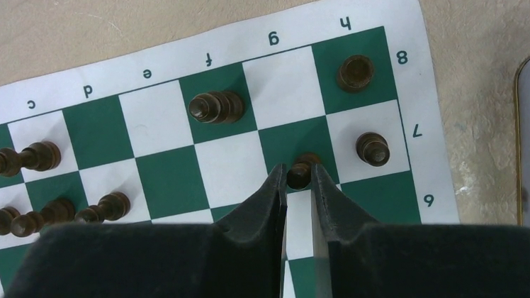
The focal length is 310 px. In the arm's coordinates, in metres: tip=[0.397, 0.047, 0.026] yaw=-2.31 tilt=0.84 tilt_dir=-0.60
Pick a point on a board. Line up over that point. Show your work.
Board: at (187, 166)
Going straight down, the gripper lands at: (299, 170)
Gap right in the picture ≈ -0.065 m
Gap up in the picture ≈ -0.001 m
Picture right, in the arm's axes = (cos(yaw), sin(yaw)) = (cos(-2.31), sin(-2.31)) = (-0.674, -0.739)
Picture up, in the arm's axes = (-sin(yaw), cos(yaw)) = (0.739, -0.674)
Move = gap right * picture right + gap up * picture up = -0.065 * (-0.674, -0.739) + (-0.001) * (0.739, -0.674) = (0.043, 0.049) m
Target = tip + move = (0.397, 0.047) + (0.043, 0.049) = (0.440, 0.096) m
Length of the move = sqrt(0.043^2 + 0.049^2) = 0.065 m
Lined up already (within 0.02 m)? 0.065 >= 0.02, so no
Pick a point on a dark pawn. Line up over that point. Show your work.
Dark pawn: at (112, 208)
Going straight down, the gripper lands at: (299, 170)
Gap right in the picture ≈ -0.105 m
Gap up in the picture ≈ -0.024 m
Picture right, in the arm's axes = (cos(yaw), sin(yaw)) = (cos(-2.31), sin(-2.31)) = (-0.674, -0.739)
Picture up, in the arm's axes = (-sin(yaw), cos(yaw)) = (0.739, -0.674)
Move = gap right * picture right + gap up * picture up = -0.105 * (-0.674, -0.739) + (-0.024) * (0.739, -0.674) = (0.053, 0.094) m
Target = tip + move = (0.397, 0.047) + (0.053, 0.094) = (0.450, 0.141) m
Length of the move = sqrt(0.053^2 + 0.094^2) = 0.108 m
Lined up already (within 0.02 m)? 0.108 >= 0.02, so no
